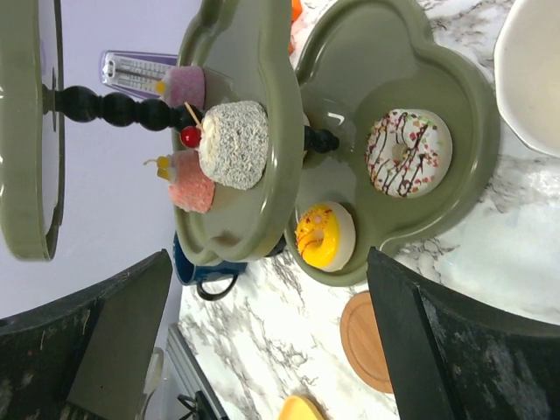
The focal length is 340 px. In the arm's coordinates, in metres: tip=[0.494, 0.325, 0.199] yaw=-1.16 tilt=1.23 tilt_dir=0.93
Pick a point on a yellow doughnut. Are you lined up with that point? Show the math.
Yellow doughnut: at (325, 234)
Where the gripper would land, going straight down: (467, 248)
Offset right in the image ≈ -0.115 m
Offset up in the image ≈ 0.014 m
Image right, in the arm's axes = (cos(yaw), sin(yaw)) = (cos(-1.16), sin(-1.16)) = (0.399, -0.917)
Image up, in the arm's axes = (-sin(yaw), cos(yaw)) = (0.917, 0.399)
Move = offset right · image right + offset up · image up = -0.115 · (0.399, -0.917) + 0.014 · (0.917, 0.399) = (-0.033, 0.111) m
Target = tip + move = (0.494, 0.325) + (-0.033, 0.111) = (0.461, 0.436) m
Length of the move = √((-0.033)² + 0.111²) = 0.116 m
Lined up (within 0.02 m)? 0.116 ≥ 0.02, so no
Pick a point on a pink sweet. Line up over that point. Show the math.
Pink sweet: at (191, 188)
Where the gripper would land, going straight down: (467, 248)
Offset right in the image ≈ -0.137 m
Offset up in the image ≈ 0.050 m
Image right, in the arm's axes = (cos(yaw), sin(yaw)) = (cos(-1.16), sin(-1.16)) = (0.399, -0.917)
Image up, in the arm's axes = (-sin(yaw), cos(yaw)) = (0.917, 0.399)
Move = offset right · image right + offset up · image up = -0.137 · (0.399, -0.917) + 0.050 · (0.917, 0.399) = (-0.009, 0.146) m
Target = tip + move = (0.494, 0.325) + (-0.009, 0.146) = (0.485, 0.471) m
Length of the move = √((-0.009)² + 0.146²) = 0.146 m
Lined up before the move (within 0.02 m)? 0.146 ≥ 0.02, so no
